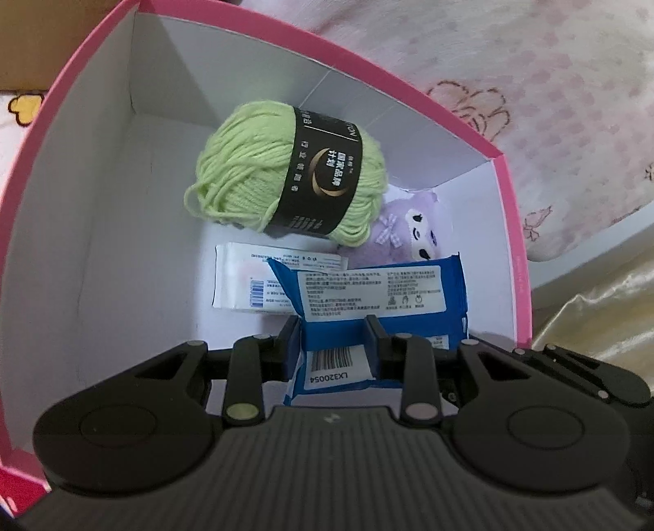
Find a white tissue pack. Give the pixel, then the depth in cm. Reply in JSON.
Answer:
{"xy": [245, 282], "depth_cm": 18.4}

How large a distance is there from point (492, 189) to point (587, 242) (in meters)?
0.699

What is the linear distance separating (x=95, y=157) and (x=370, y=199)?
0.554 feet

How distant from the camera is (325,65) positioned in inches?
5.89

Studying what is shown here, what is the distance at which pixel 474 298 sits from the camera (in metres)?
0.237

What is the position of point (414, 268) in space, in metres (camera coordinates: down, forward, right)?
(0.003, 0.187, 0.051)

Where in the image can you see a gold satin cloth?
(605, 302)

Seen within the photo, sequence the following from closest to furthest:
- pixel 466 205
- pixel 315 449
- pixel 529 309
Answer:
pixel 315 449
pixel 529 309
pixel 466 205

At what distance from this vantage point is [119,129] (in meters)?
0.155

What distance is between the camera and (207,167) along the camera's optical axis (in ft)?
0.505

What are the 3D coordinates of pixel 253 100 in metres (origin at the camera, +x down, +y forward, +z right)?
(-0.106, 0.176, -0.051)

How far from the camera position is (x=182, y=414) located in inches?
2.25

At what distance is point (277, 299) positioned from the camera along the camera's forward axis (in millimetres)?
191

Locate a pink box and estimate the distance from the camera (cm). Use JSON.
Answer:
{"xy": [513, 229], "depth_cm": 21.6}

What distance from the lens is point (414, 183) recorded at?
0.905ft

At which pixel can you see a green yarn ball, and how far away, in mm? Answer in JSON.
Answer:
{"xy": [254, 172], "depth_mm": 150}

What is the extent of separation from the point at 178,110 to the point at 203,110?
20 millimetres

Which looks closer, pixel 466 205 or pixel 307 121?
pixel 307 121

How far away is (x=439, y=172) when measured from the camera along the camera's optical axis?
0.842 ft

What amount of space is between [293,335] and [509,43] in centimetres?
22.7

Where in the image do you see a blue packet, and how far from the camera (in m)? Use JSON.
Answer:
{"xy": [380, 294], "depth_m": 0.173}

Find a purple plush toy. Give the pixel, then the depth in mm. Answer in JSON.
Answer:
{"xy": [403, 233], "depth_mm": 241}

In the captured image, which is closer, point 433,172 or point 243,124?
point 243,124
